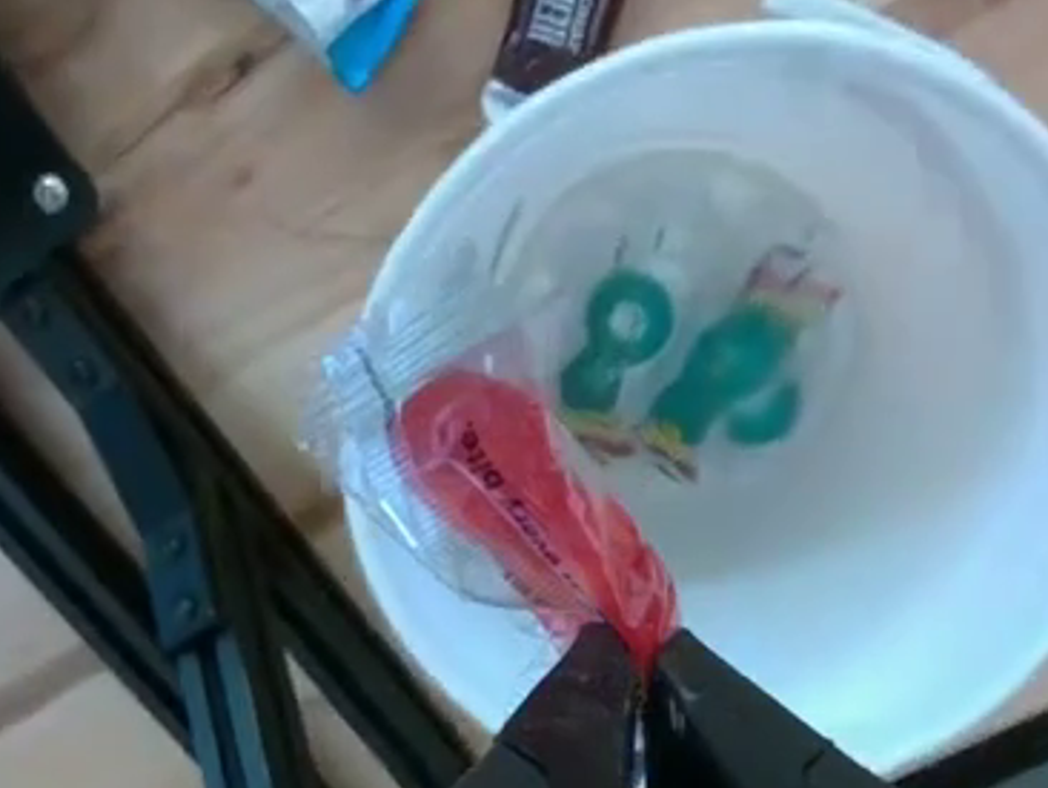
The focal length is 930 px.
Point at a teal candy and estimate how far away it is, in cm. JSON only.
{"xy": [628, 287], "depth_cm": 26.1}
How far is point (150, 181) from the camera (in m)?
0.267
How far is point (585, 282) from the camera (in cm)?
26.1
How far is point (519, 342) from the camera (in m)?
0.269
